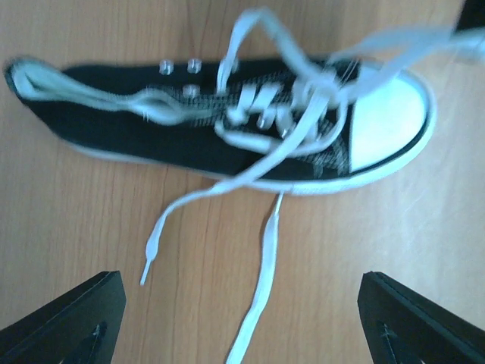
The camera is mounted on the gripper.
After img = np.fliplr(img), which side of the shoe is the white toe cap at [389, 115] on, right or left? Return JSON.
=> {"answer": "left"}
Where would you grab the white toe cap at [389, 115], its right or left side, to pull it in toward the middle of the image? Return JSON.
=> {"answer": "left"}
